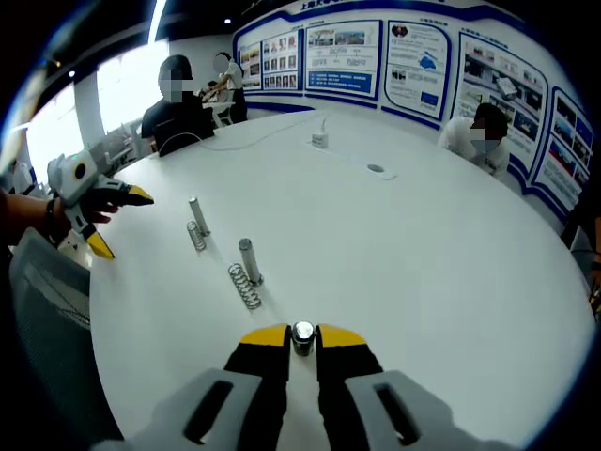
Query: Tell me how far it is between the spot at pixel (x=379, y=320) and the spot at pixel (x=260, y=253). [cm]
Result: Best guess: 15.1 centimeters.
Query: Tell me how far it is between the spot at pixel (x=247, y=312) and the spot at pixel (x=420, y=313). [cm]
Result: Best guess: 17.6 centimeters.
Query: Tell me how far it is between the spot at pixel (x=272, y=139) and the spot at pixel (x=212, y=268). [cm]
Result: Best guess: 46.8 centimeters.
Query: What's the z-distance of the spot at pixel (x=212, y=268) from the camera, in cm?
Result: Roughly 21.0 centimeters.
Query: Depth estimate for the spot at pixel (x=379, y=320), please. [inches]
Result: 6.6 inches.
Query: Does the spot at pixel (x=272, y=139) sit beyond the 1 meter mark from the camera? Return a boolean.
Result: False
